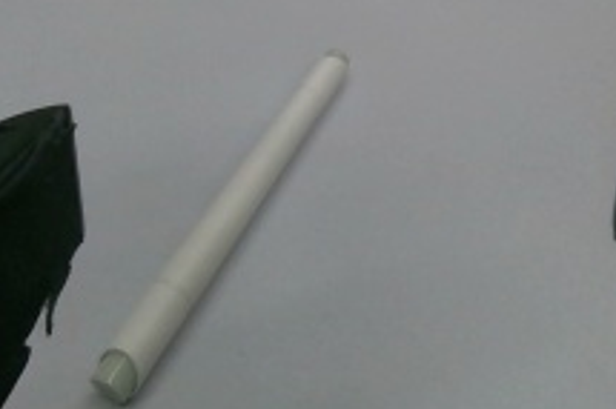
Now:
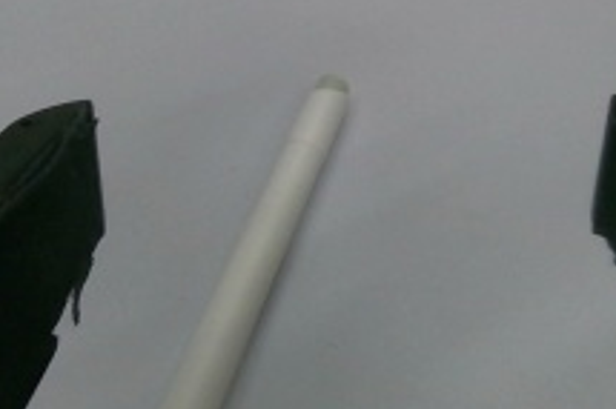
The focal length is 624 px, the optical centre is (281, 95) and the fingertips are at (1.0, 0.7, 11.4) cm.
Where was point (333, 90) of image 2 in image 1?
[337, 58]
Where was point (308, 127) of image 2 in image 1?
[315, 77]
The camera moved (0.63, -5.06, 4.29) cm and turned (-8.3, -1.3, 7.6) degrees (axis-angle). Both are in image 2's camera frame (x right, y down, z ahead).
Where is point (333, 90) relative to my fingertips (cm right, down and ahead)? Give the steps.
In image 1: (337, 58)
Lens distortion: small
Corrected for the turn = (337, 58) rotated by (8.3, 1.3, -7.6) degrees = (341, -42)
Parallax in y = -42 − 90 = -132 px
Pixels from centre = -42 − 95 = -137 px
Depth = (focal length × move down − pixels from centre × move ahead) ÷ parallax = (624 × (-5.06) − (-137) × 4.29) ÷ (-132) = (-3157.44 − (-587.73)) ÷ (-132) = -2569.71 ÷ (-132) = 19.5 cm
Right of the camera = (x − centre x) × depth ÷ focal length = (333 − 281) × 19.5 ÷ 624 = 1.6 cm
Down from the camera = (y − centre y) × depth ÷ focal length = (90 − 95) × 19.5 ÷ 624 = -0.2 cm
From the fingertips = (right, down, depth) − fingertips = (1.6, -0.2, 19.5) − (1.0, 0.7, 11.4) = (0.6, -0.9, 8.1) cm
Between the fingers? no
